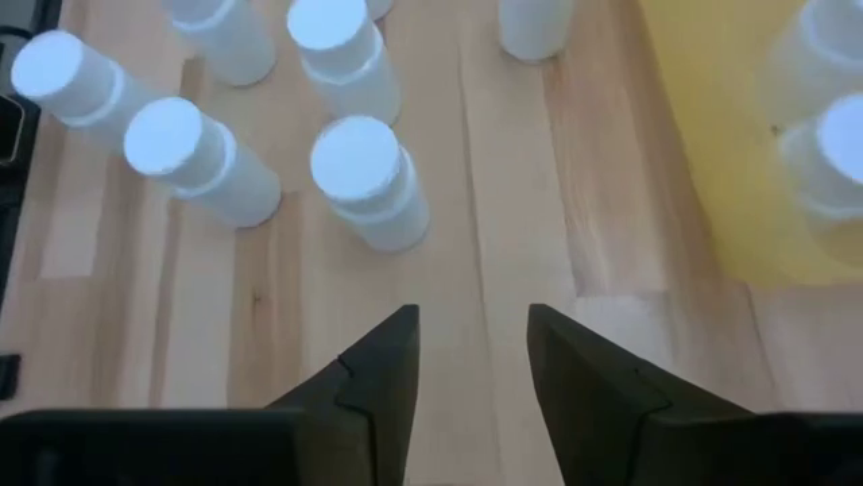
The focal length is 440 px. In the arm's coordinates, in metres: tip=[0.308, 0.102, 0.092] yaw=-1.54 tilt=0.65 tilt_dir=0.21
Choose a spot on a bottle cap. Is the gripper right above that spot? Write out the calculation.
Bottle cap: pixel (331, 27)
Going straight down, the gripper lands at: (482, 344)
Gap right in the image ≈ -0.059 m
Gap up in the image ≈ 0.126 m
Image right, in the arm's axes = (cos(yaw), sin(yaw)) = (cos(-1.54), sin(-1.54)) = (0.031, -1.000)
Image up, in the arm's axes = (-sin(yaw), cos(yaw)) = (1.000, 0.031)
Move = gap right * image right + gap up * image up = -0.059 * (0.031, -1.000) + 0.126 * (1.000, 0.031) = (0.124, 0.063) m
New position = tip + move = (0.308, 0.102) + (0.124, 0.063) = (0.432, 0.165) m
Length of the move = sqrt(0.124^2 + 0.063^2) = 0.139 m
Lined up (within 0.02 m)? 0.139 >= 0.02, so no
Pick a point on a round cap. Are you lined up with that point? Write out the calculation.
Round cap: pixel (171, 143)
Going straight down, the gripper lands at: (482, 344)
Gap right in the image ≈ -0.124 m
Gap up in the image ≈ 0.076 m
Image right, in the arm's axes = (cos(yaw), sin(yaw)) = (cos(-1.54), sin(-1.54)) = (0.031, -1.000)
Image up, in the arm's axes = (-sin(yaw), cos(yaw)) = (1.000, 0.031)
Move = gap right * image right + gap up * image up = -0.124 * (0.031, -1.000) + 0.076 * (1.000, 0.031) = (0.072, 0.126) m
New position = tip + move = (0.308, 0.102) + (0.072, 0.126) = (0.380, 0.228) m
Length of the move = sqrt(0.072^2 + 0.126^2) = 0.145 m
Lined up (within 0.02 m)? 0.145 >= 0.02, so no
